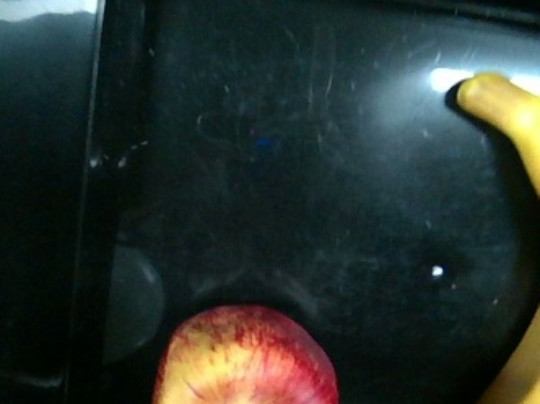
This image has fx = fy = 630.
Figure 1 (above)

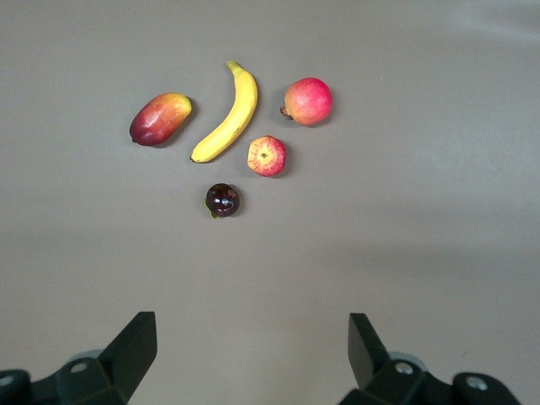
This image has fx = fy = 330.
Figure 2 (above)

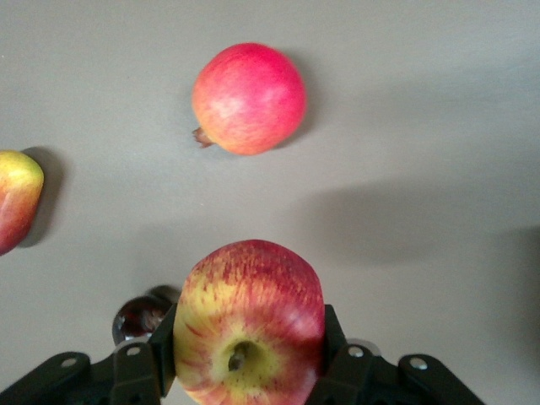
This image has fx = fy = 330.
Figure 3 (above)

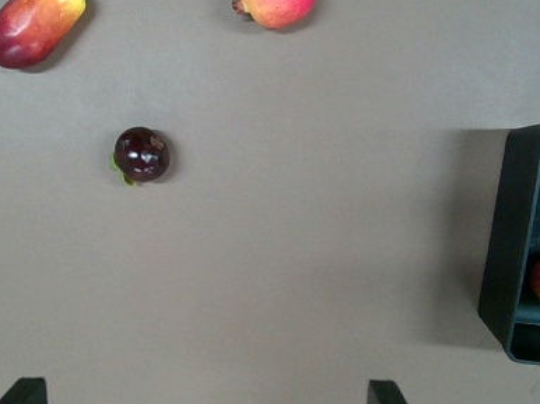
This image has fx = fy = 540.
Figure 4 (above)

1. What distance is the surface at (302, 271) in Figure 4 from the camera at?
64.0 cm
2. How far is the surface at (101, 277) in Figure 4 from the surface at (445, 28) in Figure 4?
48.6 cm
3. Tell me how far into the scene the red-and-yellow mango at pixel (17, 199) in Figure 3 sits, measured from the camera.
28.8 cm
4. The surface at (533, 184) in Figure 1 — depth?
24.2 cm
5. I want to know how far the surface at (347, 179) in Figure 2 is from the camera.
59.4 cm
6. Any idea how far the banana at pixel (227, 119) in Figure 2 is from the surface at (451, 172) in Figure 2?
40.4 cm
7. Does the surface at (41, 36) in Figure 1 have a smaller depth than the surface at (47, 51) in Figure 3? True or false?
True
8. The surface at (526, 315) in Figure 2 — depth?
59.1 cm
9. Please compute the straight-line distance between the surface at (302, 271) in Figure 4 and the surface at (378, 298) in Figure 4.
9.4 cm
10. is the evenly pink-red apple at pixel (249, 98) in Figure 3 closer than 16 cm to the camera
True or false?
False
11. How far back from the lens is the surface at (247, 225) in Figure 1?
26.0 cm
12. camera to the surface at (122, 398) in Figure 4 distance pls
66.2 cm
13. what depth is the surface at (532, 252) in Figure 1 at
26.0 cm
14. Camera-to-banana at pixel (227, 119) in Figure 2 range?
56.4 cm
